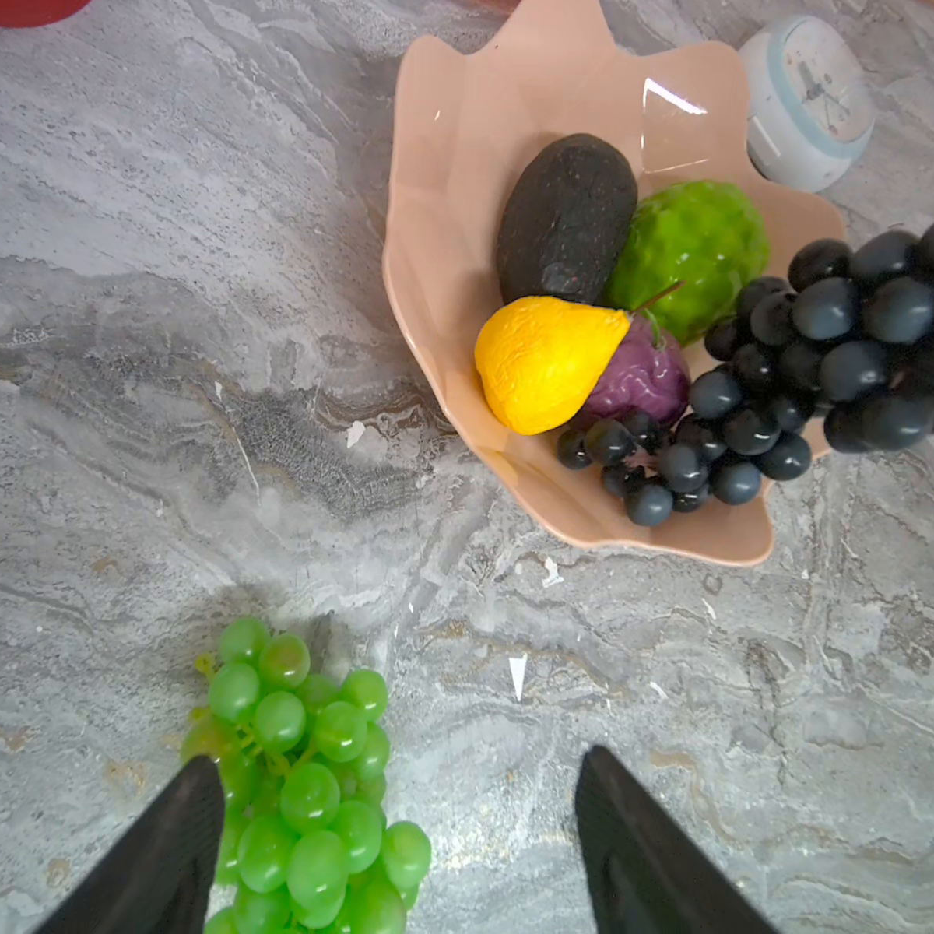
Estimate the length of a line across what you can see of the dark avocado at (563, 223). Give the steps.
Real size ≈ 5.6 cm
Edges: (506, 206), (624, 241)
Size in the image = sqrt((624 - 506)^2 + (241 - 206)^2) = 123 px
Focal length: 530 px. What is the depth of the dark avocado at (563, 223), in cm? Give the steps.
Depth = focal length * real size / size in the image = 530 * 5.6 / 123 = 24.1 cm
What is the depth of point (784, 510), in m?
0.323
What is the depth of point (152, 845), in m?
0.072
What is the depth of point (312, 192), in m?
0.255
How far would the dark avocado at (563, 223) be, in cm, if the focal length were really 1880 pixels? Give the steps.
Depth = focal length * real size / size in the image = 1880 * 5.6 / 123 = 85.6 cm
